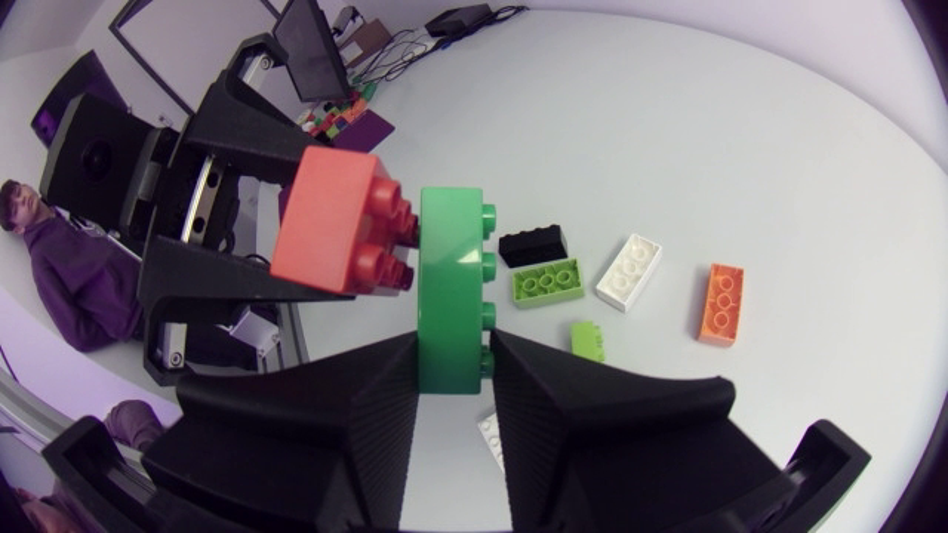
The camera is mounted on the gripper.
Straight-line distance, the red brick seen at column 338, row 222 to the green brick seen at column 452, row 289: 6 centimetres.
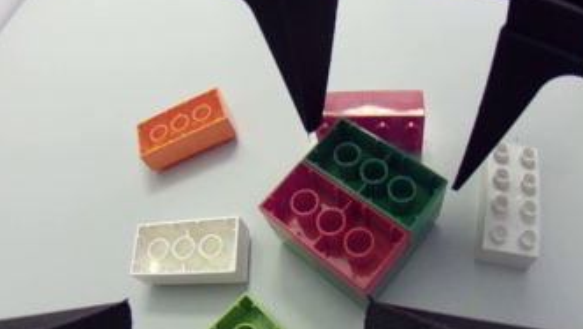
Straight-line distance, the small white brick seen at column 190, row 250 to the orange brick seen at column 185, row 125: 9 centimetres.
